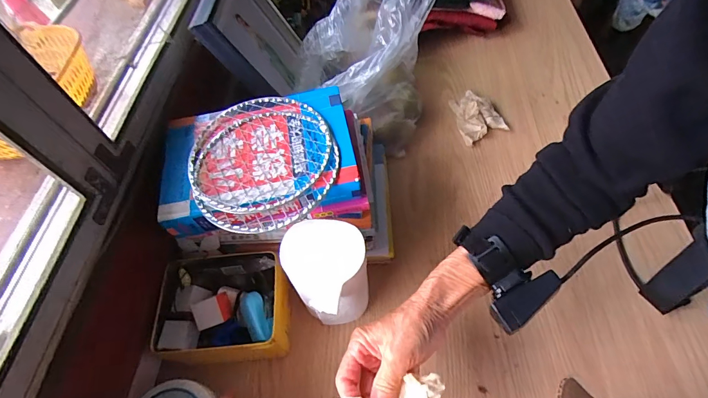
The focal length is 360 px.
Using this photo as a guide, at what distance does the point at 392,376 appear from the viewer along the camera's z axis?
0.32 meters

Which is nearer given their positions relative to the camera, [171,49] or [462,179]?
[171,49]

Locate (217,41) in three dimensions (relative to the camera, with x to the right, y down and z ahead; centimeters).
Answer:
(-17.0, -19.6, 45.4)

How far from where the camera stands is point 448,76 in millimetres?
722

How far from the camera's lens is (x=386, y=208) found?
1.665 ft

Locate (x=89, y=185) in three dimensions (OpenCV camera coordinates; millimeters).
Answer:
(-238, -12, 327)

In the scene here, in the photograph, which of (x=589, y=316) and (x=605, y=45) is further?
(x=605, y=45)

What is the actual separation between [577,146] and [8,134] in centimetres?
46.9

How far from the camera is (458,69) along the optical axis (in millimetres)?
729

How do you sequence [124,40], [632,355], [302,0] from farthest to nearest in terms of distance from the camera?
1. [302,0]
2. [124,40]
3. [632,355]

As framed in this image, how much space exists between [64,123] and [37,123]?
0.98 inches

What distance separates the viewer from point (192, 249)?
0.46 m

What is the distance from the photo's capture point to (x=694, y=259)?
37.2 cm

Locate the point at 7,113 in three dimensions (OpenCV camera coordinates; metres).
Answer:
(-0.246, -0.061, 0.259)

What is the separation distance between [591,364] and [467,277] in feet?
0.70

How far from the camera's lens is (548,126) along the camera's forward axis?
616 mm

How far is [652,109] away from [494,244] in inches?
6.37

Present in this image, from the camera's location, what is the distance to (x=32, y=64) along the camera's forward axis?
27.6 centimetres

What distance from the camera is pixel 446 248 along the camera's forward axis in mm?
524

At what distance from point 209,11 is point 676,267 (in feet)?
2.07

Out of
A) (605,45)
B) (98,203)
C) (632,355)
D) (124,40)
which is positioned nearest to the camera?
(98,203)

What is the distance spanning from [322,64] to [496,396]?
0.50 metres

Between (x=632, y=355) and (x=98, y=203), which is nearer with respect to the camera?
(x=98, y=203)
